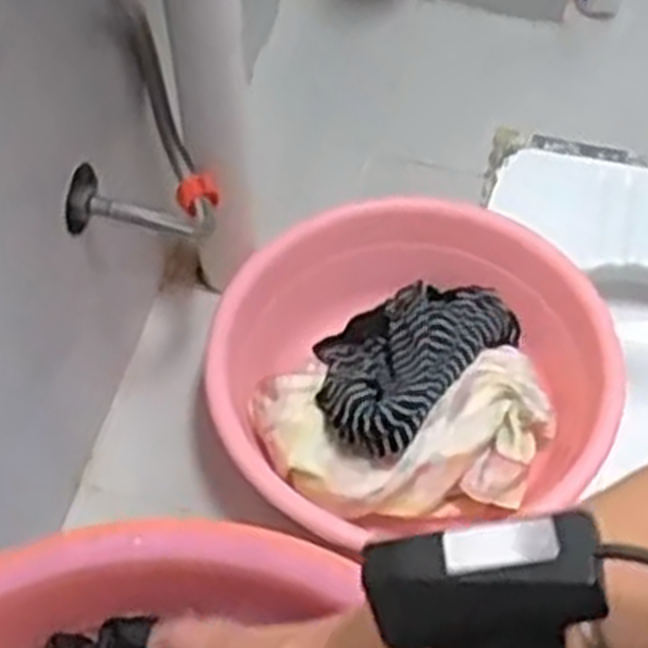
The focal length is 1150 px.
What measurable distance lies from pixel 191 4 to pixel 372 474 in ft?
1.125

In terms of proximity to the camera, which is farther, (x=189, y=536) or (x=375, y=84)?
(x=375, y=84)

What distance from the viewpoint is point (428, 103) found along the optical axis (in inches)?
50.69

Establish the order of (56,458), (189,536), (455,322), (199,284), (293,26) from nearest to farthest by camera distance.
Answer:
(189,536) < (56,458) < (455,322) < (199,284) < (293,26)

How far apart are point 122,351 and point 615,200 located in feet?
1.497

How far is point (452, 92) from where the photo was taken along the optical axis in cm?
127.7

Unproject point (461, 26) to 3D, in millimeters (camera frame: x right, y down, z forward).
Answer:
(141, -304, 1197)

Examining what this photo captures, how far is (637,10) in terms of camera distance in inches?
47.26

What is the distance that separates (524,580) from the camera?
12.99 inches

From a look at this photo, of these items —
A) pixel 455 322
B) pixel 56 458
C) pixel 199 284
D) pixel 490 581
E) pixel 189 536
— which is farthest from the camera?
pixel 199 284

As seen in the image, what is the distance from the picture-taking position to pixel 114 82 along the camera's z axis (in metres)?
0.784

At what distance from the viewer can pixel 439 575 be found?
0.336 metres

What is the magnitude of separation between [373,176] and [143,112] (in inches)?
15.66

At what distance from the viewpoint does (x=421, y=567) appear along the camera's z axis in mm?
340

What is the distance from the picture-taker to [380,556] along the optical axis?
1.137 ft

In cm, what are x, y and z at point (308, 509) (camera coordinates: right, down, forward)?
(-1.1, 12.6, 77.6)

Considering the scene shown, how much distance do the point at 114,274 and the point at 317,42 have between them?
449mm

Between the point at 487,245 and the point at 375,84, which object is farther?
the point at 375,84

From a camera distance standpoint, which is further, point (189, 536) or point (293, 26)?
point (293, 26)

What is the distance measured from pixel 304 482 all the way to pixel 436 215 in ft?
0.791

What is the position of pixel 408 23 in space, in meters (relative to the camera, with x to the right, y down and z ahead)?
(0.088, -0.309, 1.209)

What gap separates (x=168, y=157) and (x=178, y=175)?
16mm

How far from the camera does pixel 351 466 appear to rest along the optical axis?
2.684 ft
